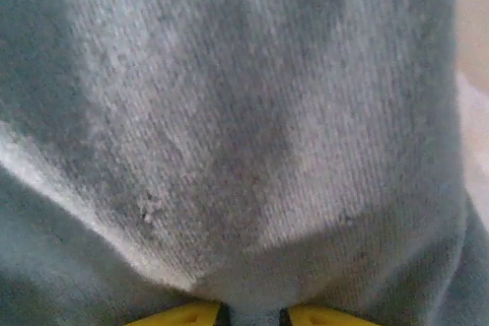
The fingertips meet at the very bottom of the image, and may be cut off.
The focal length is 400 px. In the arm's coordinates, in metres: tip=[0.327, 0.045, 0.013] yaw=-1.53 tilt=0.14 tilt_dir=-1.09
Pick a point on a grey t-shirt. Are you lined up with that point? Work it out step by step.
Grey t-shirt: at (184, 112)
Where the gripper would land: (254, 316)
Error right in the image ≈ -0.013 m
Error up in the image ≈ 0.052 m
Image right, in the arm's axes = (cos(yaw), sin(yaw)) = (cos(-1.53), sin(-1.53)) = (0.041, -0.999)
Image up, in the arm's axes = (-sin(yaw), cos(yaw)) = (0.999, 0.041)
Move = error right * image right + error up * image up = -0.013 * (0.041, -0.999) + 0.052 * (0.999, 0.041) = (0.051, 0.015) m
Target = tip + move = (0.327, 0.045) + (0.051, 0.015) = (0.378, 0.060) m
Length of the move = sqrt(0.051^2 + 0.015^2) = 0.053 m
Lined up (within 0.02 m)? 0.053 >= 0.02, so no
